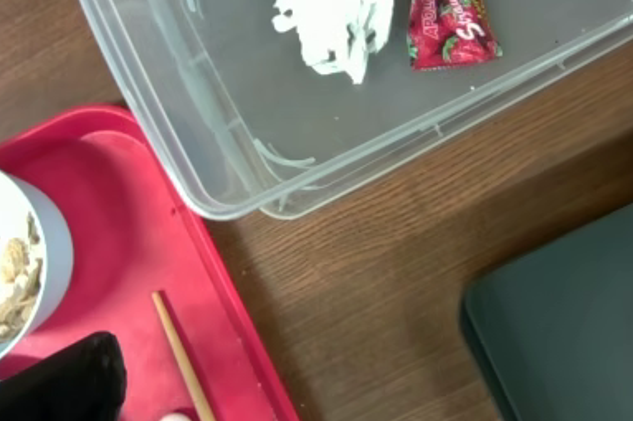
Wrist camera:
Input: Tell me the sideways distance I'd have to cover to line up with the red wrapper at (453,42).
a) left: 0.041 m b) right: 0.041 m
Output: b
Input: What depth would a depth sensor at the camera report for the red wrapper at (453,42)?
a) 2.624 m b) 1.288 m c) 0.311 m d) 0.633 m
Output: c
